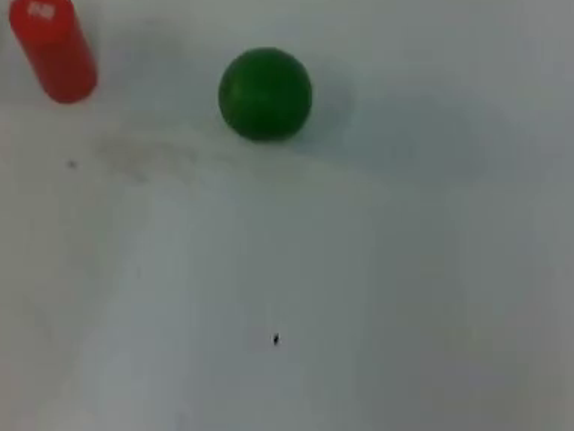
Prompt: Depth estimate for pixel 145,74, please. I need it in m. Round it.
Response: 0.47 m

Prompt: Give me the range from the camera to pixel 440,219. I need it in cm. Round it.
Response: 44 cm

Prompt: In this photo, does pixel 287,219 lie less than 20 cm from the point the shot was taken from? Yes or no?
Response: no

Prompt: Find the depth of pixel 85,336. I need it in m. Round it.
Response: 0.42 m

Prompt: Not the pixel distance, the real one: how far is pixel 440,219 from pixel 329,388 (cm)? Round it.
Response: 10 cm

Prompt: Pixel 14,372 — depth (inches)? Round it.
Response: 16 in

